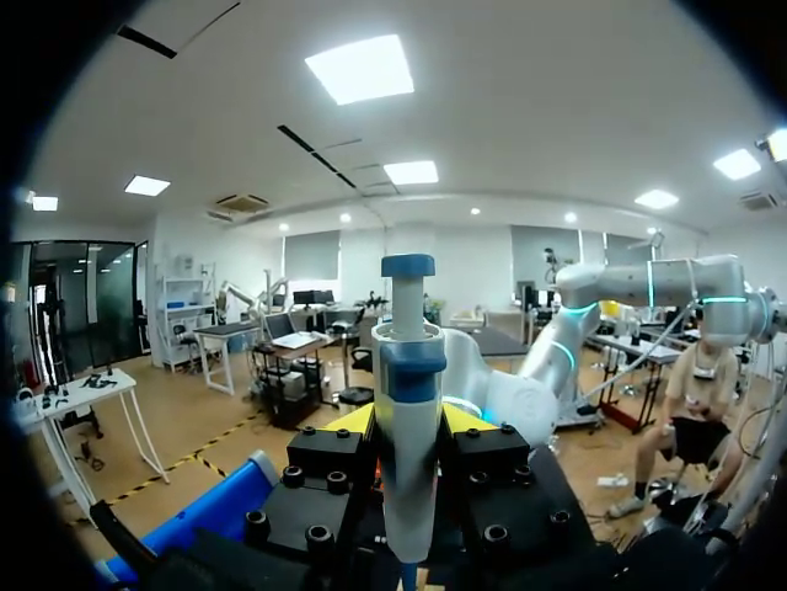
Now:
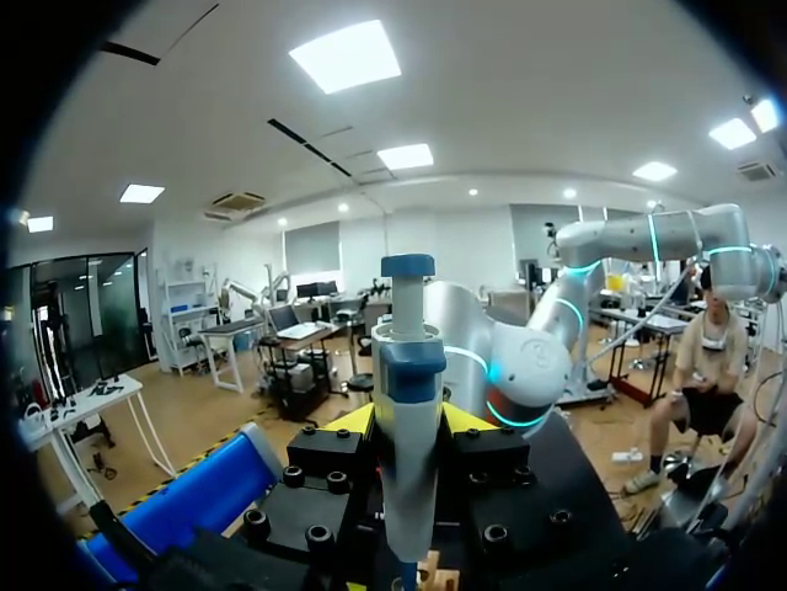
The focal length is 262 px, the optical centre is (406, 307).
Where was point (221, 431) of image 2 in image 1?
[212, 432]
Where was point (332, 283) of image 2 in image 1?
[329, 292]
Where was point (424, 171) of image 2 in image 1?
[429, 188]
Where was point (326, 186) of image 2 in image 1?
[330, 195]
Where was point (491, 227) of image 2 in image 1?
[490, 246]
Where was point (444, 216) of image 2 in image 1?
[445, 233]
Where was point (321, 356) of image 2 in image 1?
[314, 365]
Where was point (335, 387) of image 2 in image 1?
[326, 397]
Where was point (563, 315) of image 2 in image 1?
[556, 359]
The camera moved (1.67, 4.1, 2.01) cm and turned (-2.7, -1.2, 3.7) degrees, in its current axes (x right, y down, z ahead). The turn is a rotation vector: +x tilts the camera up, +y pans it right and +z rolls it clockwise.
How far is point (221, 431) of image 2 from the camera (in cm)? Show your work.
In image 1: (212, 432)
Lens distortion: too large to triangulate
Depth ~ 169.3 cm
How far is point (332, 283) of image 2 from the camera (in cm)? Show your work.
In image 1: (329, 292)
Lens distortion: small
Without the rotation = (329, 292) rotated by (2.7, 1.2, -3.7) degrees = (333, 285)
Parallax in y = 285 - 283 = 2 px, too small to triangulate
Depth ~ 559.6 cm
